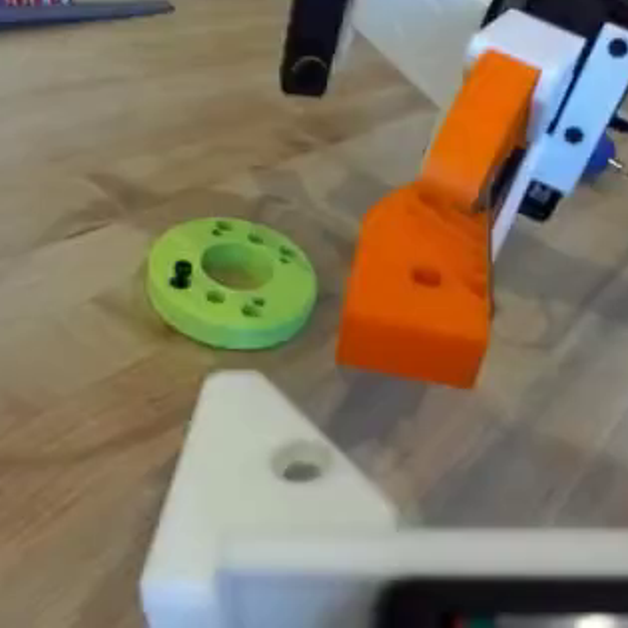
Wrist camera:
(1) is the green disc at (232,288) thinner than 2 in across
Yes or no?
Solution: no
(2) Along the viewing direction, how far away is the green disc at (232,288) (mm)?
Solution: 394 mm, roughly.
